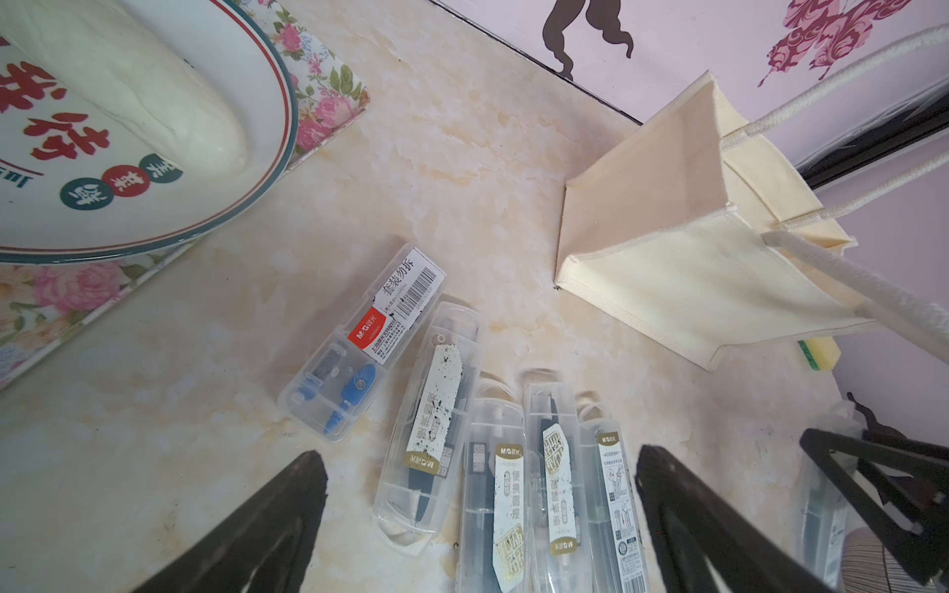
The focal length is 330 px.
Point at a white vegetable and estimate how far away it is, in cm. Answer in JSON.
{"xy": [87, 42], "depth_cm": 14.9}
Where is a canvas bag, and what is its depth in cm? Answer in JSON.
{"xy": [677, 211], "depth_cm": 22.5}
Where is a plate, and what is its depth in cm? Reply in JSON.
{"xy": [94, 198], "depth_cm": 16.7}
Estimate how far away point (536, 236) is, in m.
0.324
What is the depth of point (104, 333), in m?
0.161
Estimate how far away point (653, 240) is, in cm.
24.0
